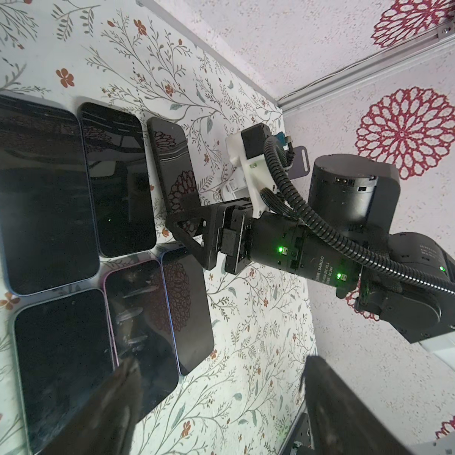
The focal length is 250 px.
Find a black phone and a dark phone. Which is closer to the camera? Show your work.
Black phone: pixel (111, 128), depth ≈ 27.1 cm
Dark phone: pixel (190, 315), depth ≈ 33.1 cm
Comparison: 27.1 < 33.1
Answer: black phone
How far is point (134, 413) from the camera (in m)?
0.072
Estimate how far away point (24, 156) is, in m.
0.205
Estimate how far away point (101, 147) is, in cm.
26.0
